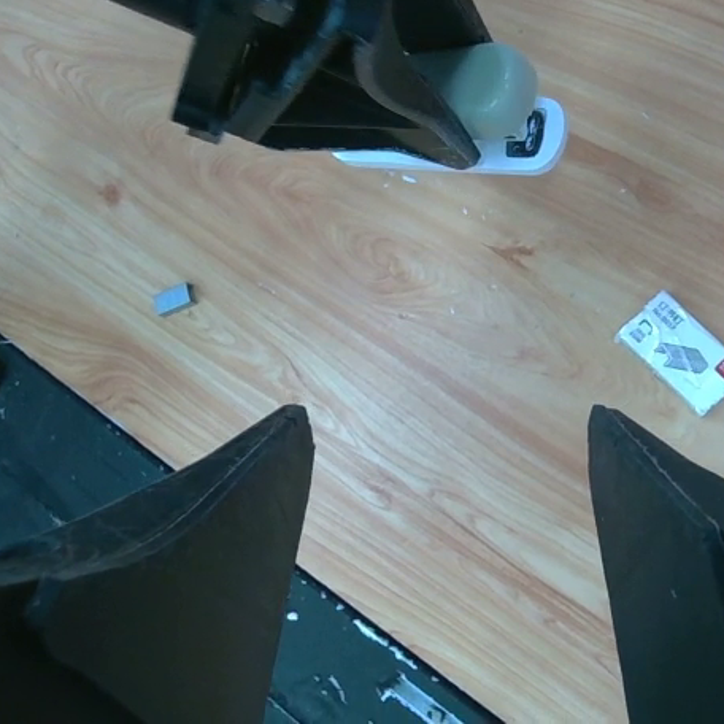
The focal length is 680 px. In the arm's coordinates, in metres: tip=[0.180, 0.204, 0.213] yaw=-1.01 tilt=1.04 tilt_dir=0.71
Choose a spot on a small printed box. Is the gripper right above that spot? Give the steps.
Small printed box: at (664, 334)
Going straight down, the gripper lands at: (541, 430)
Error right in the image: about 0.060 m
Error up in the image: about 0.044 m
Image right, in the arm's axes = (cos(yaw), sin(yaw)) = (cos(-1.01), sin(-1.01)) = (0.532, -0.847)
Image up, in the arm's axes = (-sin(yaw), cos(yaw)) = (0.847, 0.532)
Move = error right * image right + error up * image up = 0.060 * (0.532, -0.847) + 0.044 * (0.847, 0.532) = (0.069, -0.027) m
Goal = tip + move = (0.180, 0.204) + (0.069, -0.027) = (0.249, 0.177) m
Length of the move = sqrt(0.069^2 + (-0.027)^2) = 0.074 m
Lined up (within 0.02 m)? 0.074 >= 0.02, so no
